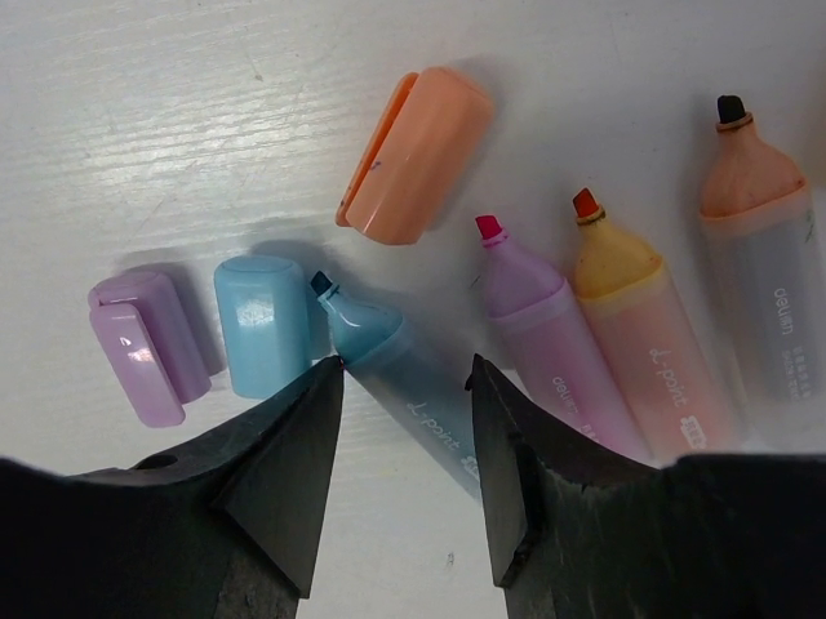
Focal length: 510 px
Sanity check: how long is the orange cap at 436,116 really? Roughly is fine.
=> 0.04m.
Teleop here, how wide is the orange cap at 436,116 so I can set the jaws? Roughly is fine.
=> 0.02m.
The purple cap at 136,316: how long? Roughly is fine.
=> 0.05m.
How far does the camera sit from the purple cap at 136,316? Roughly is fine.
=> 0.14m.
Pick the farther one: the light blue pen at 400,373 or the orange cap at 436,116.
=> The light blue pen.
